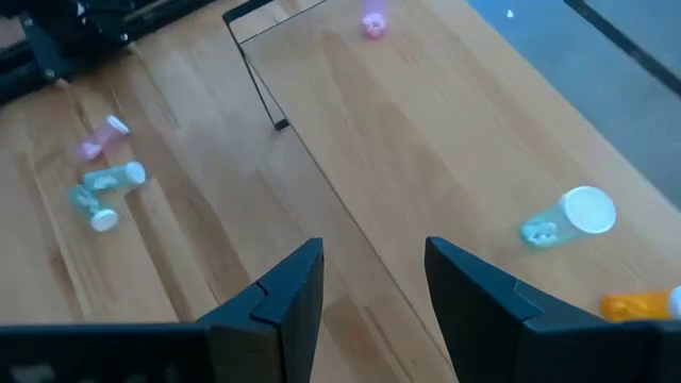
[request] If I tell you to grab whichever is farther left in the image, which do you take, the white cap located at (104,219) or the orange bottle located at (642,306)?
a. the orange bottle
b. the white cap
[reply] b
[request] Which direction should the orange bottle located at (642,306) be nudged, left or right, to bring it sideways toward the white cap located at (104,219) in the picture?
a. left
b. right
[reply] a
